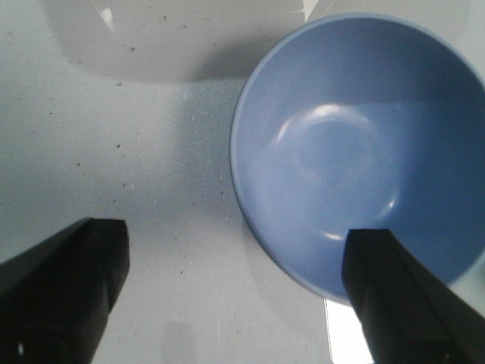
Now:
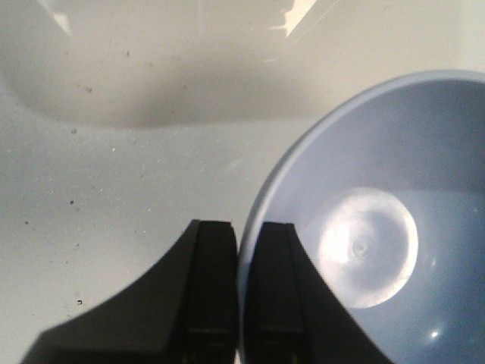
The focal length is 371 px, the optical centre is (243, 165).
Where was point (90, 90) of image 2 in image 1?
[133, 49]
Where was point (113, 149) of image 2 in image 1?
[153, 100]
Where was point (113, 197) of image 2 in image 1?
[154, 142]
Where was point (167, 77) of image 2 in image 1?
[200, 37]
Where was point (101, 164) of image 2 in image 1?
[143, 113]
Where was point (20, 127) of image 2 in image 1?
[73, 81]
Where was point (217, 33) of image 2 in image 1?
out of view
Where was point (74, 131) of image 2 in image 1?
[119, 84]
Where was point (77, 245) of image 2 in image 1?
[123, 184]
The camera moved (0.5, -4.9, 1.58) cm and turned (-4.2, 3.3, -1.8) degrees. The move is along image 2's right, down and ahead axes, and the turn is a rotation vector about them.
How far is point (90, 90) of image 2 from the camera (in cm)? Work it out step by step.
In image 1: (133, 49)
Lens distortion: small
With the camera's turn undone = (133, 49) rotated by (4.2, -3.3, 1.8) degrees = (110, 12)
Parallax in y = 12 - 90 = -78 px
Pixels from centre = 12 - 165 = -153 px
Depth = (focal length * move down - pixels from centre * move ahead) / parallax = (371 * (-4.9) - (-153) * 1.58) / (-78) = (-1817.9 - (-241.74)) / (-78) = -1576.16 / (-78) = 20.2 cm
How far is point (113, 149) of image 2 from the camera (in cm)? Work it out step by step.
In image 1: (153, 100)
Lens distortion: small
With the camera's turn undone = (153, 100) rotated by (4.2, -3.3, 1.8) degrees = (131, 67)
Parallax in y = 67 - 149 = -82 px
Pixels from centre = 67 - 165 = -98 px
Depth = (focal length * move down - pixels from centre * move ahead) / parallax = (371 * (-4.9) - (-98) * 1.58) / (-82) = (-1817.9 - (-154.84)) / (-82) = -1663.06 / (-82) = 20.3 cm
